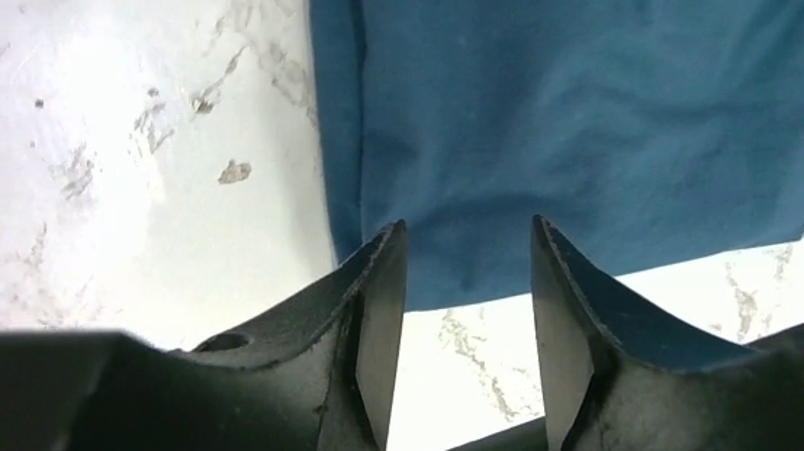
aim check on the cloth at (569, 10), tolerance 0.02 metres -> nope
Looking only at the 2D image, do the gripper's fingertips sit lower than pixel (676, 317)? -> nope
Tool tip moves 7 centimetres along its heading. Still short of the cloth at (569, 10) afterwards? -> yep
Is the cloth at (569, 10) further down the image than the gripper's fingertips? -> nope
